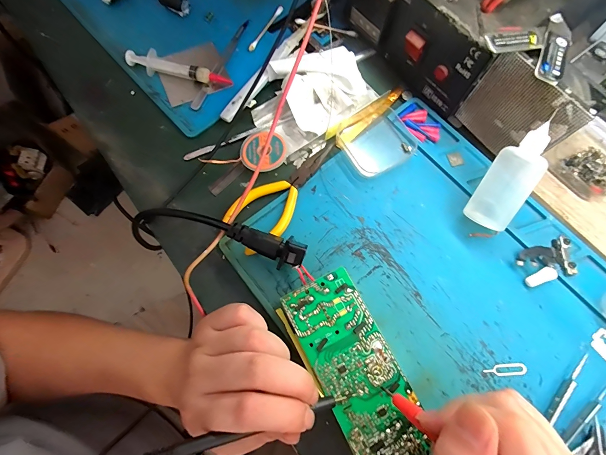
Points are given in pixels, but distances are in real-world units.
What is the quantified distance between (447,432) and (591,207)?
0.27 m

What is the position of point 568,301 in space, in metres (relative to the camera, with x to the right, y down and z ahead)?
(0.219, 0.061, 0.255)

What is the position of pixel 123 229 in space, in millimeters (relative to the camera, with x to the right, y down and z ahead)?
(-646, 7, 1114)

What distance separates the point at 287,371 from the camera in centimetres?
18.2

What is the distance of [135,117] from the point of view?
31.4 centimetres

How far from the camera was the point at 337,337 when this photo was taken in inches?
9.00

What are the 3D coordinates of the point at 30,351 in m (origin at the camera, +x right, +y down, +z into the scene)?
(-0.241, 0.109, 0.273)

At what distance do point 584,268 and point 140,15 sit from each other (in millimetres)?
518

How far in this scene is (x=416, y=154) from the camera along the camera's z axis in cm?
29.6

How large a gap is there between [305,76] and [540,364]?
1.046 feet

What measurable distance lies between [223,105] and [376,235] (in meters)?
0.20

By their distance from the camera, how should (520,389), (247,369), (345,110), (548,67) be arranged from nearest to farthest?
(247,369) < (548,67) < (520,389) < (345,110)

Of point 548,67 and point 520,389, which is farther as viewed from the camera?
point 520,389

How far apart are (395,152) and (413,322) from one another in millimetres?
157

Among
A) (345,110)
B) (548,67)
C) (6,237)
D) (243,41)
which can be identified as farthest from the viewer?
(6,237)

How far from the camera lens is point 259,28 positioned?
349 mm

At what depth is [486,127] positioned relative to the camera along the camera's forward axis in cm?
29.0

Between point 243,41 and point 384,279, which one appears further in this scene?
point 243,41

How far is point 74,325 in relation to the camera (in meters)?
0.30

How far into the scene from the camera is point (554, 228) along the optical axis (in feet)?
0.89

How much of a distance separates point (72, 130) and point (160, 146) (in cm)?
91.2

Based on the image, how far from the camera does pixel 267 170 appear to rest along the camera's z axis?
288 mm
